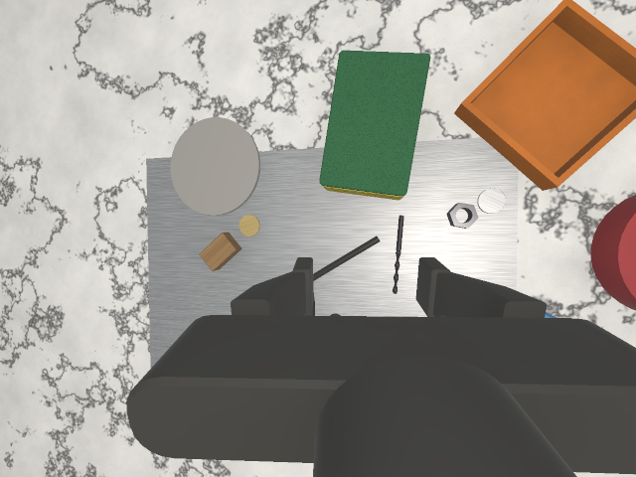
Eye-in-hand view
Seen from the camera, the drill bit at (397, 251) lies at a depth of 23.7 centimetres.
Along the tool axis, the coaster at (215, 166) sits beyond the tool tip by 13.4 centimetres.
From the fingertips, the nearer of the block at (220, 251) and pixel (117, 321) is the block at (220, 251).
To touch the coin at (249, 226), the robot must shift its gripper 9.7 centimetres left, 0.4 centimetres up and 11.8 centimetres forward.
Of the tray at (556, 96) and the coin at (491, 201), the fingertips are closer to the coin.
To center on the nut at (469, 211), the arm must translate right.
